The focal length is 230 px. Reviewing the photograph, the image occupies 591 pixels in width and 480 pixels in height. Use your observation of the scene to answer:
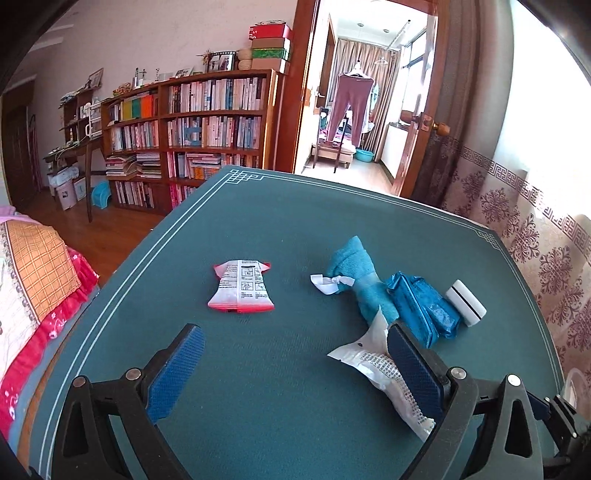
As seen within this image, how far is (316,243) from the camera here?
328 millimetres

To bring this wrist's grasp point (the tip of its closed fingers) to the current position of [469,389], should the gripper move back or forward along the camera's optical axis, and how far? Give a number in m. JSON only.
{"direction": "back", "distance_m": 0.080}

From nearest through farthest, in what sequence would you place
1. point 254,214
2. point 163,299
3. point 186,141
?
point 163,299
point 254,214
point 186,141

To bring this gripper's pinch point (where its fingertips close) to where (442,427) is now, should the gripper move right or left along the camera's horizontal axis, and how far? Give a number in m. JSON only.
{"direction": "right", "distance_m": 0.040}

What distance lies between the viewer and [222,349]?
0.19 meters

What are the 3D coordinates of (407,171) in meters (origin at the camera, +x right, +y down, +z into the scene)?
(0.374, -0.298, 0.659)

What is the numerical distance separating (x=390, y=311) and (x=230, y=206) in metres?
0.30

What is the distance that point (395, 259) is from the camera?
32.4cm

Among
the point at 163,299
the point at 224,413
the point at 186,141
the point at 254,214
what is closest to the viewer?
the point at 224,413

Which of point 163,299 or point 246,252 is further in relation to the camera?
point 246,252

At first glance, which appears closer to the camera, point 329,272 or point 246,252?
point 329,272

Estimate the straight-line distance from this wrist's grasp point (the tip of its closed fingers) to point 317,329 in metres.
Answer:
0.10

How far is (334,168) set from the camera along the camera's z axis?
301.6 centimetres

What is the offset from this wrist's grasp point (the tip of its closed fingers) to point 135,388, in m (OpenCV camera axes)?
(-0.056, 0.010, -0.076)

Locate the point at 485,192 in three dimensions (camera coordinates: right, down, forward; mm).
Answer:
(642, -229, 549)

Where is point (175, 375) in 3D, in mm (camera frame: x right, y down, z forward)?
(-50, 48, 76)

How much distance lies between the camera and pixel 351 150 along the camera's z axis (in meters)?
2.98

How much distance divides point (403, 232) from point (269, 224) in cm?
24.0

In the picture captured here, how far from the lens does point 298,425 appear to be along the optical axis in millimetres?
151

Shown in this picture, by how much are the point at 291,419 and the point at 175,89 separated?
1750 millimetres

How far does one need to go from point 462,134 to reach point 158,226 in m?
1.09

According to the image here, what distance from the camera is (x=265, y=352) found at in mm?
199

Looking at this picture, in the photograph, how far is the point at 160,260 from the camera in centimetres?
26.5

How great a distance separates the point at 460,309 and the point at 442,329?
4.0cm

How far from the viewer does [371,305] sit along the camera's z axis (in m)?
0.22

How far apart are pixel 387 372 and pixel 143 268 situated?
301 mm

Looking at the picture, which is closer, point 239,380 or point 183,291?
point 239,380
